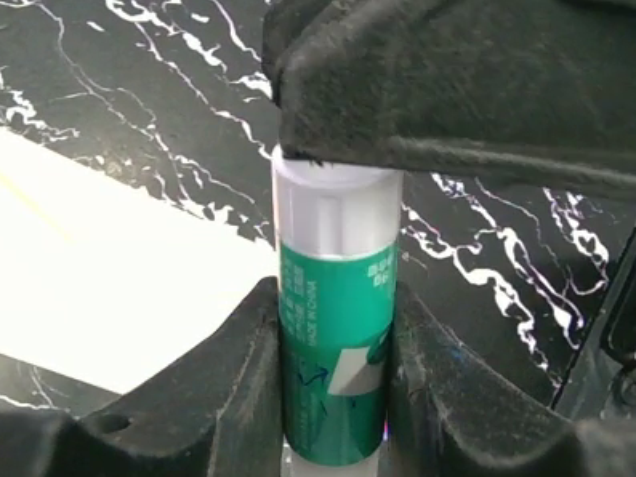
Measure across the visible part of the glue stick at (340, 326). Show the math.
Actual size ~ 1.8 cm
Opposite edges: (281, 326), (391, 326)
Apparent size = 391 - 281 = 110 px
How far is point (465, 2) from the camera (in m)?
0.076
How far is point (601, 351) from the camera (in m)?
0.564
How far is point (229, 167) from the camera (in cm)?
44.0
